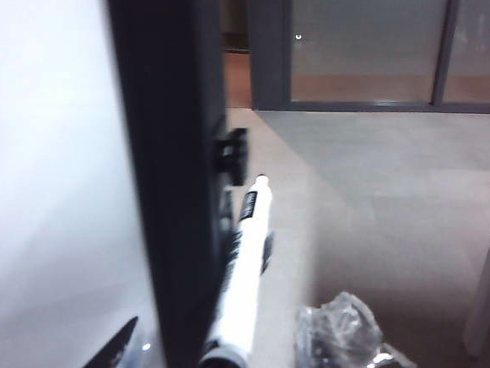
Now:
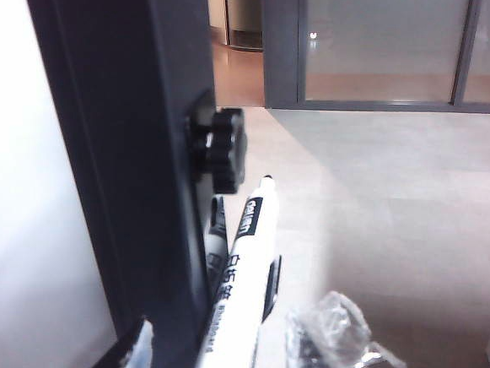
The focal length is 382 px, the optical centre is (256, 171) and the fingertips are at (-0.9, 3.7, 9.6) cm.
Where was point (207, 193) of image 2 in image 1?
[222, 186]
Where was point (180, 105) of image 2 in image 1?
[209, 129]
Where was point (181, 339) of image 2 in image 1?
[205, 285]
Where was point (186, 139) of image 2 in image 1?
[212, 151]
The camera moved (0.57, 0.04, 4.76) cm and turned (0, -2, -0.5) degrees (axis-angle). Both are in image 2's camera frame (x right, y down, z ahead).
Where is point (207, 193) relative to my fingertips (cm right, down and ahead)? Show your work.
In image 1: (222, 186)
Lens distortion: small
With the camera's turn undone = (222, 186) rotated by (0, 2, 0.5) degrees = (235, 186)
Shift in x = 235 - 207 = 28 px
Pixels from centre = 235 - 256 = -21 px
Depth = (focal length * move right - pixels from centre * move ahead) / shift = (382 * 0.57 - (-21) * 4.76) / 28 = (217.74 - (-99.96)) / 28 = 317.7 / 28 = 11.3 cm
Right of the camera = (x - centre x) * depth / focal length = (207 - 256) * 11.3 / 382 = -1.4 cm
Down from the camera = (y - centre y) * depth / focal length = (193 - 171) * 11.3 / 382 = 0.7 cm
Offset = (right, down, depth) - fingertips = (-1.4, 0.7, 11.3) - (-0.9, 3.7, 9.6) = (-0.5, -3.0, 1.7) cm
If I closed now, would that point be between the fingertips? no
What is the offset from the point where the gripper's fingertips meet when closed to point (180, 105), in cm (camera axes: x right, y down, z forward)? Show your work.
In image 1: (209, 129)
Lens distortion: small
With the camera's turn undone = (209, 129) rotated by (0, 2, 0.5) degrees = (223, 129)
Shift in x = 223 - 180 = 43 px
Pixels from centre = 223 - 256 = -33 px
Depth = (focal length * move right - pixels from centre * move ahead) / shift = (382 * 0.57 - (-33) * 4.76) / 43 = (217.74 - (-157.08)) / 43 = 374.82 / 43 = 8.7 cm
Right of the camera = (x - centre x) * depth / focal length = (180 - 256) * 8.7 / 382 = -1.7 cm
Down from the camera = (y - centre y) * depth / focal length = (105 - 171) * 8.7 / 382 = -1.5 cm
Offset = (right, down, depth) - fingertips = (-1.7, -1.5, 8.7) - (-0.9, 3.7, 9.6) = (-0.8, -5.2, -0.9) cm
If I closed now, would that point be between the fingertips? no
